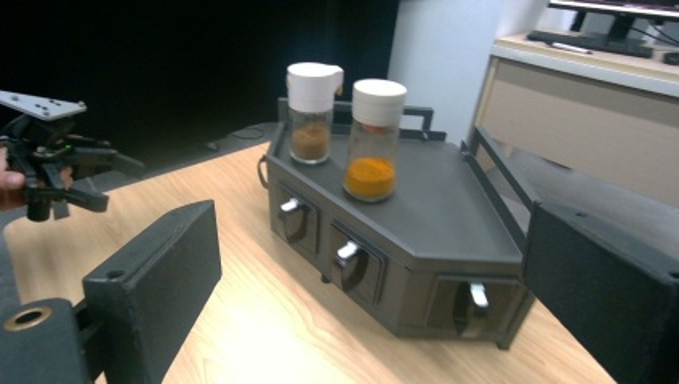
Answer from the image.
- Tell me the distance between the camera and pixel (609, 85).
- 1150 millimetres.
- Work out how far pixel (511, 333) is from the camera's viewpoint.
- 365 millimetres.
- Is pixel (120, 335) more distant from the camera than 44 millimetres? Yes or no?
- Yes.
